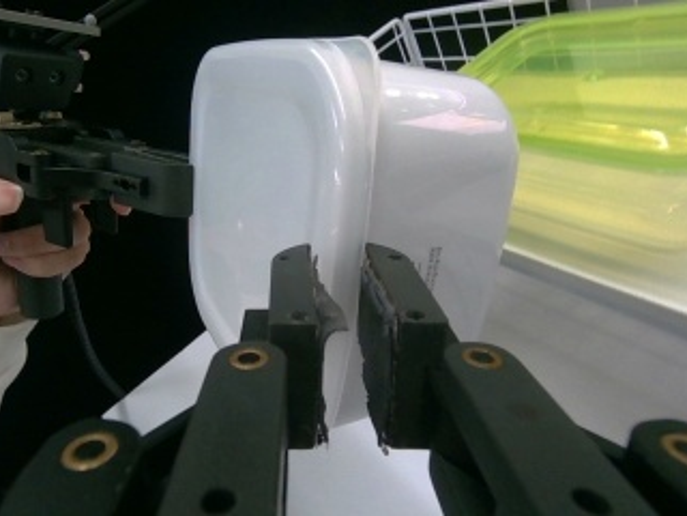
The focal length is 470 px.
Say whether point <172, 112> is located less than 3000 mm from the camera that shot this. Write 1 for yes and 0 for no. 1
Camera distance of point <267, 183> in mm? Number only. 164
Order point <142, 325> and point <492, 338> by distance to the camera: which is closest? point <492, 338>
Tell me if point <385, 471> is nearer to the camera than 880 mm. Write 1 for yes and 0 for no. 1
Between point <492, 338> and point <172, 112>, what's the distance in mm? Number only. 996
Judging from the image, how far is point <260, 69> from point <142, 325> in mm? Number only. 1250
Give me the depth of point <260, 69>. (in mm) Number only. 153
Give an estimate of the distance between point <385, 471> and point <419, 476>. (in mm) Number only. 29
